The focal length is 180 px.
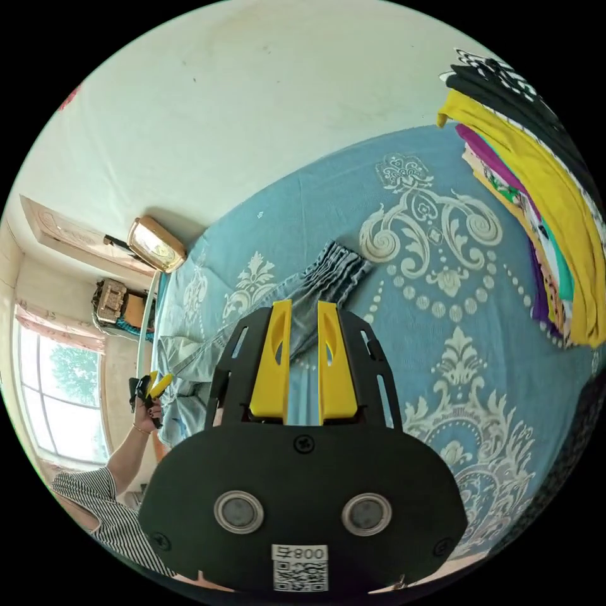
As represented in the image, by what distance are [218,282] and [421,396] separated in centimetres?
58.5

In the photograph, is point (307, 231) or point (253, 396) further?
point (307, 231)

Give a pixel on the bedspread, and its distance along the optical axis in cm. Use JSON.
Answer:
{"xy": [442, 252], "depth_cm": 20.7}

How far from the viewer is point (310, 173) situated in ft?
1.316

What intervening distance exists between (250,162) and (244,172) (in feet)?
0.157

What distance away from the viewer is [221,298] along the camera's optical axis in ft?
1.620

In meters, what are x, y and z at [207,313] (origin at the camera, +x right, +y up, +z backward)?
(-0.314, -0.017, -0.529)

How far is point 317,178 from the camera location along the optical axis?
0.382 meters

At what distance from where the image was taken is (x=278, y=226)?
1.367 ft

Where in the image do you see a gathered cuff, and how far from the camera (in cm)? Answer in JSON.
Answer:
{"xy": [341, 265], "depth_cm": 27.7}

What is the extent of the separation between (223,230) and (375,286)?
0.604 metres

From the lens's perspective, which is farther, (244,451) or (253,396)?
(253,396)

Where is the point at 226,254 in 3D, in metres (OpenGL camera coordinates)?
(-0.256, 0.178, -0.537)

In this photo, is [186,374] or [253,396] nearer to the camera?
[253,396]

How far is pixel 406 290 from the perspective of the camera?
228mm

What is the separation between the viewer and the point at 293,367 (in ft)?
1.002

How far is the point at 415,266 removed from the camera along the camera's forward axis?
22.7 cm

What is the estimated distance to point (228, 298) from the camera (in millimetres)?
471

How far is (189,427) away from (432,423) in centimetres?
65.4
